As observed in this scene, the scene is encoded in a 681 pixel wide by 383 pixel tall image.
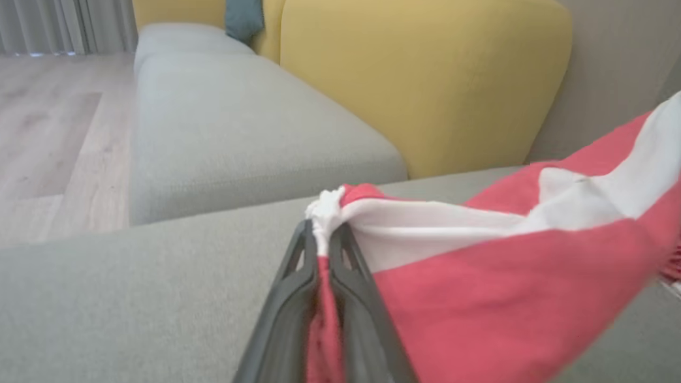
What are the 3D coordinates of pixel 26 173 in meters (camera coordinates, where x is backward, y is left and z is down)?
(-1.047, 1.130, -0.066)

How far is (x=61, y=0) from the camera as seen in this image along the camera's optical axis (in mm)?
2518

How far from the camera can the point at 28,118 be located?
4.721 ft

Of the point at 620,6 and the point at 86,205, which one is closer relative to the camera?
the point at 620,6

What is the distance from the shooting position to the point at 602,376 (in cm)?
26.1

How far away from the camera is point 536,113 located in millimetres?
747

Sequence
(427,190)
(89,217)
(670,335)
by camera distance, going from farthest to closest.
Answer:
(89,217), (427,190), (670,335)

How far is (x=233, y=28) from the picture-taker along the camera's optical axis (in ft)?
5.669

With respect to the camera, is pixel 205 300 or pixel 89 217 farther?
pixel 89 217

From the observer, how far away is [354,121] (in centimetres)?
83.3

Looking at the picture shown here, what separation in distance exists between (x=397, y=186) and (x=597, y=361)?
1.044 feet

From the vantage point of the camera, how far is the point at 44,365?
20.9cm

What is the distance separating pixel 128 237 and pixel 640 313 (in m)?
0.556

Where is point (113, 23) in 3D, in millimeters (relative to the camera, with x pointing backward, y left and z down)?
(-2812, 2099, -1571)

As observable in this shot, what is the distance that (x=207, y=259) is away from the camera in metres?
0.321

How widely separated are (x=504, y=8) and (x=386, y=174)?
373mm

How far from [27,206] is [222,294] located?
106.6 centimetres

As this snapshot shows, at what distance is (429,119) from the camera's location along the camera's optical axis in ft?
2.346

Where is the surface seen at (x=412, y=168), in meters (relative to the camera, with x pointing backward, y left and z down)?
(-0.779, -0.173, -0.056)

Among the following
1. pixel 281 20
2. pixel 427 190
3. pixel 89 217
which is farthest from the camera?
pixel 281 20

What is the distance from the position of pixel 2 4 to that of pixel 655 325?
4.104 m

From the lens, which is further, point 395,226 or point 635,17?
point 635,17
